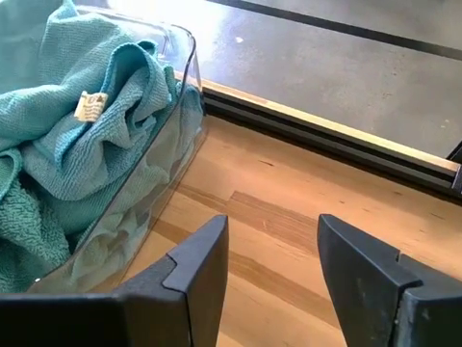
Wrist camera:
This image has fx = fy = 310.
What is the fingertip distance to the teal towel seen at (12, 157)? Measure in cm.
Answer:
19.5
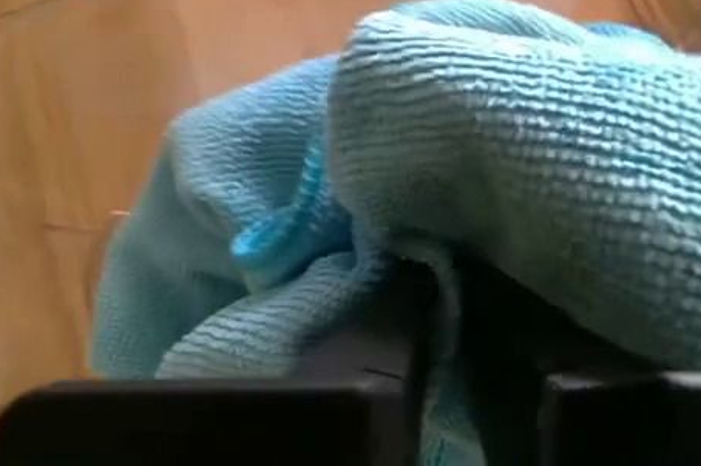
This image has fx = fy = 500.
What is the fingertip distance to the teal-blue cloth seen at (652, 175)? Measure in cm.
Answer:
5.3
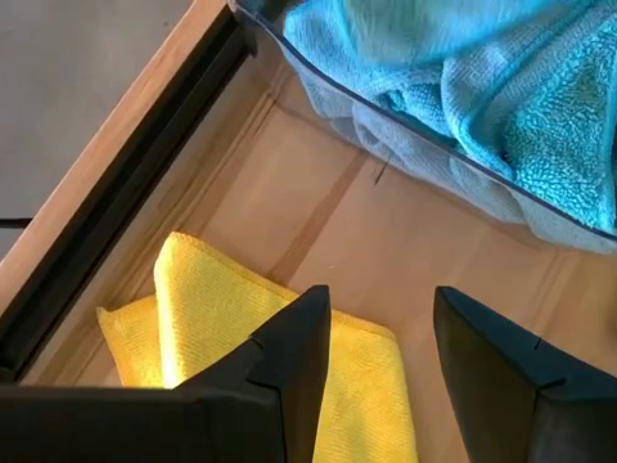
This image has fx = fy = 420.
What is the fingertip distance to the teal towel seen at (566, 97)? Measure in cm.
Answer:
12.5
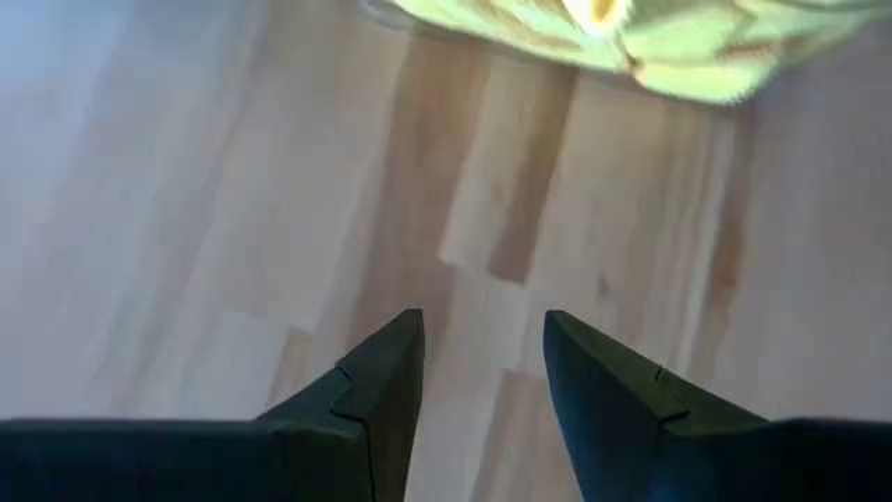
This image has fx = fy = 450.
What is the fingertip distance to the yellow towel seen at (701, 49)? Measure in cm.
Answer:
16.5
